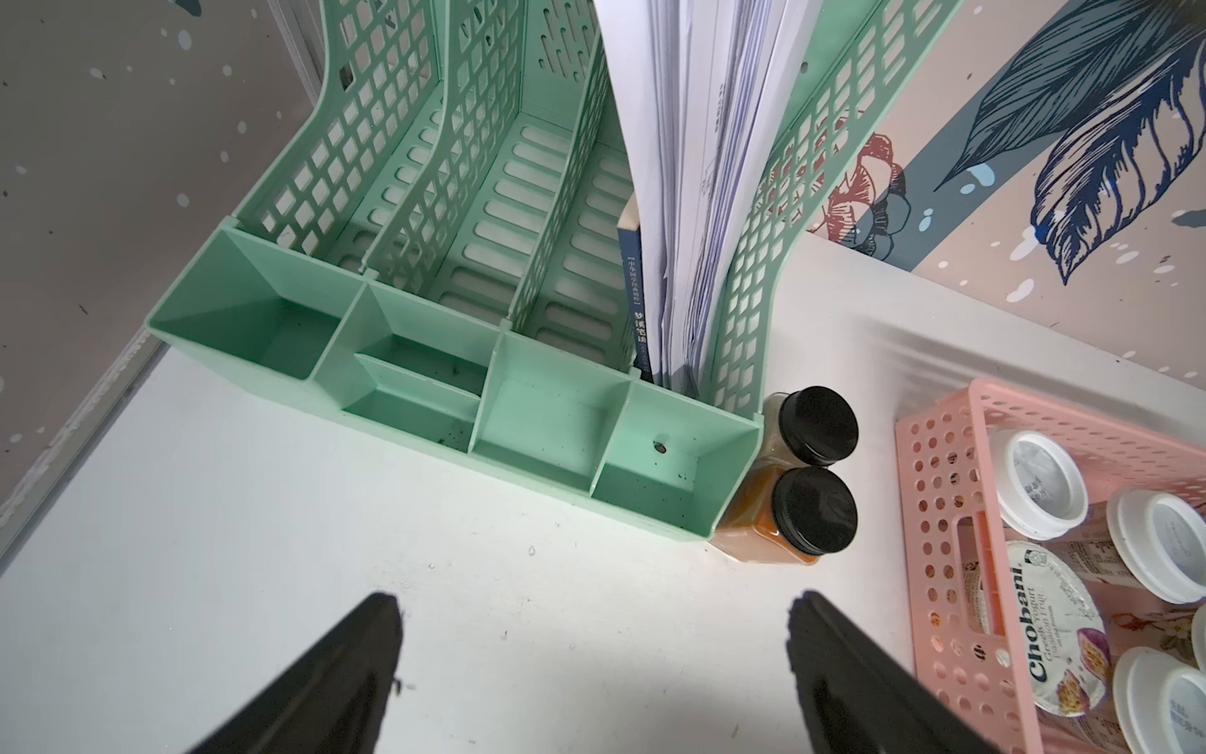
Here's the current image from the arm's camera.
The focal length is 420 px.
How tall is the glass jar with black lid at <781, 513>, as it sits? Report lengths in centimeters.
10.5
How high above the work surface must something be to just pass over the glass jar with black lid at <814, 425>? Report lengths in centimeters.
10.6
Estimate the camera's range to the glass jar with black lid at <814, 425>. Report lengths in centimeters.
24.2
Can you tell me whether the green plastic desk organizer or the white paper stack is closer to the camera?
white paper stack
